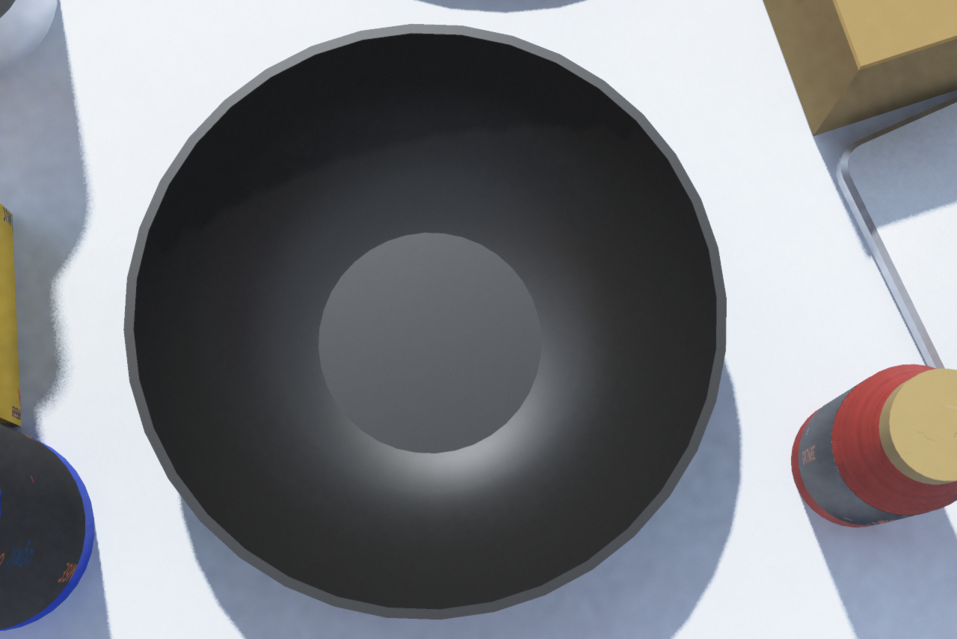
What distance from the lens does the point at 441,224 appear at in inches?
24.70

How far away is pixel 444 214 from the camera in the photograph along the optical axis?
0.627 metres

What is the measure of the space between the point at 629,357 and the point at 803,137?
0.101m

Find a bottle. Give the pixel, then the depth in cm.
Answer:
(881,448), 51.7 cm

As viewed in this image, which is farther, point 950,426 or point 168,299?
point 168,299

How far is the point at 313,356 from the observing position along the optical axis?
62.0 centimetres

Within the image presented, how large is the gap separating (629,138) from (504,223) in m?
0.061

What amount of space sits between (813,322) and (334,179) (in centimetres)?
16.6

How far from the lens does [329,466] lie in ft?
2.002

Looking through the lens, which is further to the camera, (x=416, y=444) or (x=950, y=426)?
(x=416, y=444)

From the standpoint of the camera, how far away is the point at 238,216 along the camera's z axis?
606mm

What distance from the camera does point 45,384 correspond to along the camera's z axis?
62.3cm

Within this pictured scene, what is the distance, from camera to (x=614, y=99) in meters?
0.576

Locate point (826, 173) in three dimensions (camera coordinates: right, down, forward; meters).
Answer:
(0.117, -0.049, 0.635)

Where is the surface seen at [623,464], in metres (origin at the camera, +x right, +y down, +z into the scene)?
(0.045, 0.045, 0.589)

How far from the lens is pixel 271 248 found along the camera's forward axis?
0.616 metres

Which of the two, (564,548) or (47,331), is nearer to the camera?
(564,548)

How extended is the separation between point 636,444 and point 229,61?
19.1cm
